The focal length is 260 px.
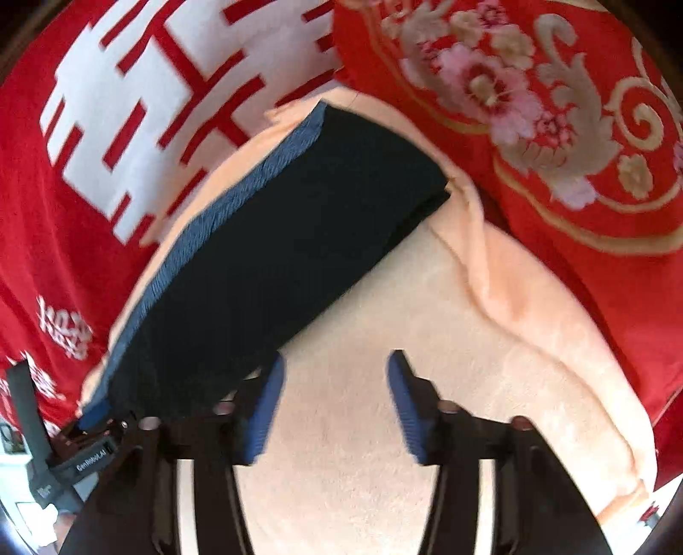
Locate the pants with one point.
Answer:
(273, 265)

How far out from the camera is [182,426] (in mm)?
68

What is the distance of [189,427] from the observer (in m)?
0.068

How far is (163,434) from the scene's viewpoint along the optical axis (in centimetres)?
6.3

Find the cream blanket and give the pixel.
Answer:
[362,448]
